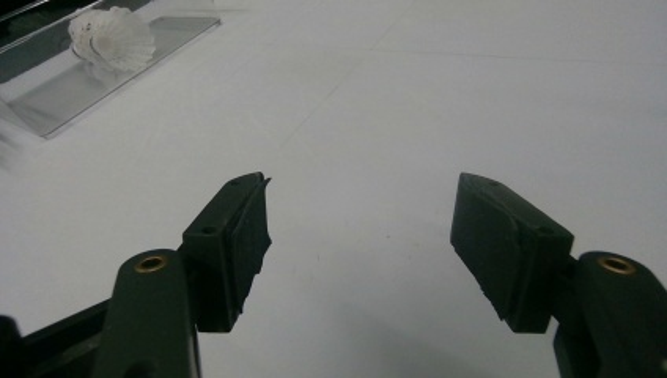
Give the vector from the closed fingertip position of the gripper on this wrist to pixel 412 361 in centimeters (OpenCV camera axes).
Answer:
(2.1, 5.7, 1.4)

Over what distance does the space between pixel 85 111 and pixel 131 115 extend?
0.073 meters

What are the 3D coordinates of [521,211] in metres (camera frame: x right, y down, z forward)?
(0.042, 0.005, 0.077)

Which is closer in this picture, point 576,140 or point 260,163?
point 576,140

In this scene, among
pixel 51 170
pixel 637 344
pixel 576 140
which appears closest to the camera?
pixel 637 344

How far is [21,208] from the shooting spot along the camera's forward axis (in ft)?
0.838

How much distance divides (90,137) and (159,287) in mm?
316

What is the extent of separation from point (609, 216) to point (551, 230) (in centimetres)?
10.9

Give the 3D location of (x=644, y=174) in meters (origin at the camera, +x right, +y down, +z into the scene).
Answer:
(0.145, -0.007, 0.159)

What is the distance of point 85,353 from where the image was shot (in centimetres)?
6.2

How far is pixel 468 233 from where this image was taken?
9.2cm

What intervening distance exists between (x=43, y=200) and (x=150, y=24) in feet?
1.197

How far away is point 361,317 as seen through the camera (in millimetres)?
142

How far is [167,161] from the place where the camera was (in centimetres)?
25.4

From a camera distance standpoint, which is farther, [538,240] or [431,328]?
[431,328]

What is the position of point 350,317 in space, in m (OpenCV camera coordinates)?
(0.007, 0.054, 0.143)

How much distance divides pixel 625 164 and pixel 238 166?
21.6 centimetres

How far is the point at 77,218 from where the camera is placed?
232 mm

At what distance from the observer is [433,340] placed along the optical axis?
12.9 cm

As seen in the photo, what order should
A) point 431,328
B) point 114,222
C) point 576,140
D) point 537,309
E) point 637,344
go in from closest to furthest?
point 637,344
point 537,309
point 431,328
point 576,140
point 114,222

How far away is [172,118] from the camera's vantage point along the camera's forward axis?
29.7 cm

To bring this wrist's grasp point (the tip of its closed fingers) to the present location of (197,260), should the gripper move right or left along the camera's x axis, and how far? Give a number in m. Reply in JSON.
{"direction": "left", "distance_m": 0.037}

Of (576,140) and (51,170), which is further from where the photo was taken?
(51,170)

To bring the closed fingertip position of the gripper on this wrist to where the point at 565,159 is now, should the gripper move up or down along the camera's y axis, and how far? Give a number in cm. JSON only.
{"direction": "up", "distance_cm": 2.1}

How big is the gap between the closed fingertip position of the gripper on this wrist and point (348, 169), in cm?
9.4

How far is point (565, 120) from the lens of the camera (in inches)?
7.60

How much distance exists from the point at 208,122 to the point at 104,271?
13.6 cm
